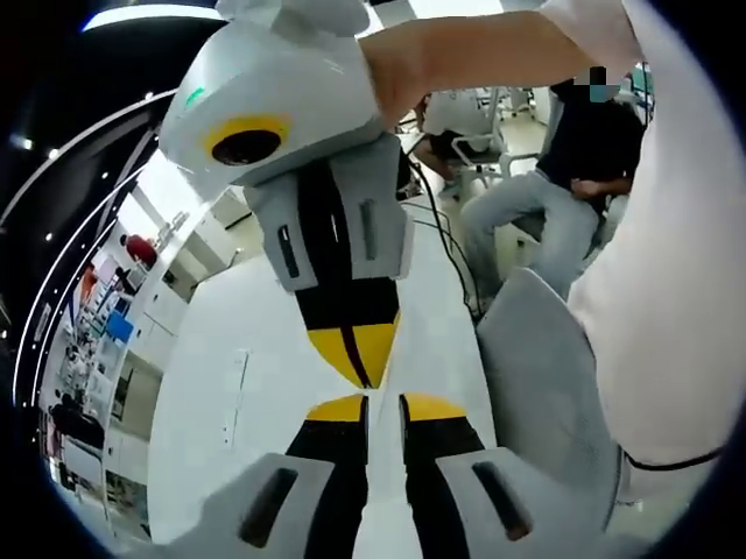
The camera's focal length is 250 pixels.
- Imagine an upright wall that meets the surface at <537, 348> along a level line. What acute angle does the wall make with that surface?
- 32°
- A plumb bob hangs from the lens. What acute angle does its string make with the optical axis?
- 46°
